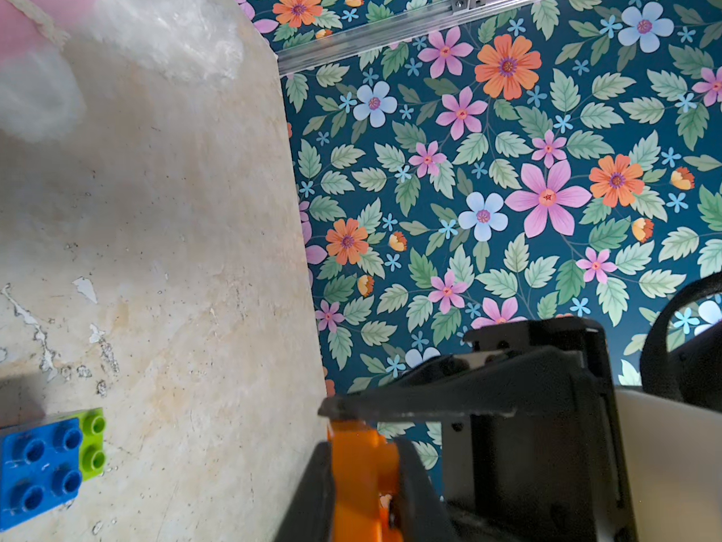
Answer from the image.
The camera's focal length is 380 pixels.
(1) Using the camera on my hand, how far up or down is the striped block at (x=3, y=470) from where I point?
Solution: Down: 1.9 inches.
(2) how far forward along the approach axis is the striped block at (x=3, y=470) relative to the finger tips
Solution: 1.2 inches.
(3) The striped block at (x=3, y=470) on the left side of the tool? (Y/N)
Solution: Y.
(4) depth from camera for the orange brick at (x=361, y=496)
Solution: 3.0 inches.
